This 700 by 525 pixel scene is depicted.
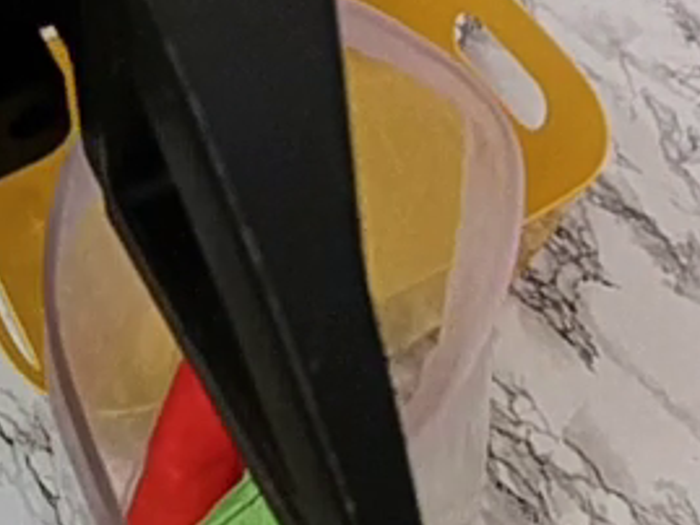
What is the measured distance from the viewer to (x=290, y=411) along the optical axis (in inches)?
2.68

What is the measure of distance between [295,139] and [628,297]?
1.593 ft

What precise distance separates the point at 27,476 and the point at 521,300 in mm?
290

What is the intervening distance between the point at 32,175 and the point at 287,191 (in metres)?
0.448

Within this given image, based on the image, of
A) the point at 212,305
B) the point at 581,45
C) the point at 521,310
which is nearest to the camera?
the point at 212,305

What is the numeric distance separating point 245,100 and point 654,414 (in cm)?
46.7

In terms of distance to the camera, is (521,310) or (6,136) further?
(521,310)

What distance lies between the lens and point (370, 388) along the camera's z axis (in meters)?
0.068

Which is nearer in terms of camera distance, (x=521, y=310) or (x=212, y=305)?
(x=212, y=305)

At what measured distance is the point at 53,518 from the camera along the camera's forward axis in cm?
42.4

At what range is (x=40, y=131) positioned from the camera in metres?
0.111

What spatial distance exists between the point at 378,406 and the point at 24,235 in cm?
44.7

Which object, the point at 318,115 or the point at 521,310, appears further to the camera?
the point at 521,310

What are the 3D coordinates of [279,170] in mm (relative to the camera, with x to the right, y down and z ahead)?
(-5, -7, 64)

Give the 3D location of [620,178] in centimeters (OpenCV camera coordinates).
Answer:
(17.4, -5.6, 56.2)

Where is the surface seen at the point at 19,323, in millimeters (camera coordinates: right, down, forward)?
(-159, 28, 412)

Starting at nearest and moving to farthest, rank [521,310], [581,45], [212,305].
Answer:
1. [212,305]
2. [521,310]
3. [581,45]

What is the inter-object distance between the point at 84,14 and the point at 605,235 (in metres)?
0.490

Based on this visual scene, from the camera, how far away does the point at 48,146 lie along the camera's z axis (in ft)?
0.381

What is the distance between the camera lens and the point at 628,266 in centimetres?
53.0

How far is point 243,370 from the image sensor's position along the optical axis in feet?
0.293

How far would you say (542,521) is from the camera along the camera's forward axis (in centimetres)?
44.8

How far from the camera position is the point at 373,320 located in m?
0.068
